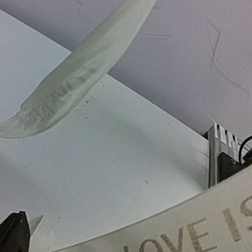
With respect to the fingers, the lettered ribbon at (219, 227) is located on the right.
